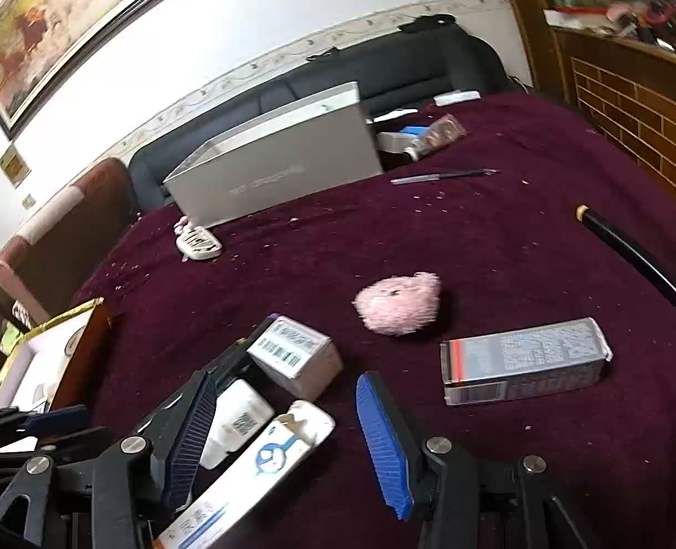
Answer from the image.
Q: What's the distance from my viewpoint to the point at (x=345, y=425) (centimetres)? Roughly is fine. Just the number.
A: 19
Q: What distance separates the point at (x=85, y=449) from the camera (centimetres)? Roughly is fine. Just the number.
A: 15
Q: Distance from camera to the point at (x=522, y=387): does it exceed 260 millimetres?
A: No
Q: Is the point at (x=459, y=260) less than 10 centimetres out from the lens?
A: No
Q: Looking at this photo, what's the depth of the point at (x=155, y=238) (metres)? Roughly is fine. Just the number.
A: 0.54
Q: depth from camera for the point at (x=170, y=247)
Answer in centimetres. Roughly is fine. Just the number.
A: 48
